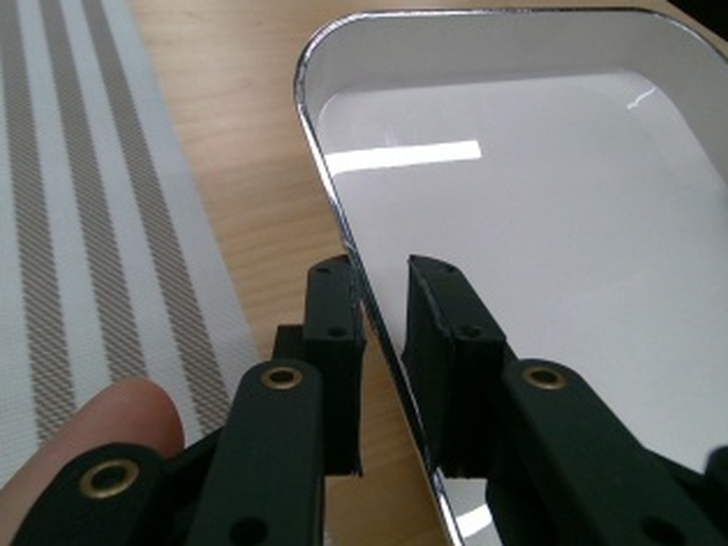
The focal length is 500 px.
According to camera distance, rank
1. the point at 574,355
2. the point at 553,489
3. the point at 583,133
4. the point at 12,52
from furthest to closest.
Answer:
the point at 12,52 > the point at 583,133 > the point at 574,355 > the point at 553,489

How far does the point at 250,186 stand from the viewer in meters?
0.226

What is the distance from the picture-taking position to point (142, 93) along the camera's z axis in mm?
250

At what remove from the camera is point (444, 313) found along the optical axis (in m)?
0.077

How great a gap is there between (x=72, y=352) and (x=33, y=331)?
1.6cm

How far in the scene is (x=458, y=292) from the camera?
0.082 metres

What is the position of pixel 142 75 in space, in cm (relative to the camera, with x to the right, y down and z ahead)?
(-11.8, -10.5, 25.9)

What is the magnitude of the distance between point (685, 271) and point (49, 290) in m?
0.217

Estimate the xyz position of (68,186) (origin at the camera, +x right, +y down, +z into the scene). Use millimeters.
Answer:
(-125, -37, 204)

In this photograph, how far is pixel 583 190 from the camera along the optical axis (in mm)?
178

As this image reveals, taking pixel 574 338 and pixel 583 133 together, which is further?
pixel 583 133

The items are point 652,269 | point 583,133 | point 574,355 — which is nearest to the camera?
point 574,355

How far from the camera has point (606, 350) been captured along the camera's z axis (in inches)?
5.74

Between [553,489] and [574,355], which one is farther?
[574,355]

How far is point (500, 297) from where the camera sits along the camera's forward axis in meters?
0.147

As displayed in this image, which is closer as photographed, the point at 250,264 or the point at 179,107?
the point at 250,264

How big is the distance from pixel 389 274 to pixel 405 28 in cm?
8.8

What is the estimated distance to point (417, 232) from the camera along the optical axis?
0.149 m

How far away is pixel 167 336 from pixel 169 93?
0.476 feet

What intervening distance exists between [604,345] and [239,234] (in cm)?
14.0

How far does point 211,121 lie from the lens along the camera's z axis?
24.8 centimetres

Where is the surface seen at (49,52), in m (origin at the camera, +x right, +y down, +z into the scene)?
(-0.167, -0.117, 0.255)
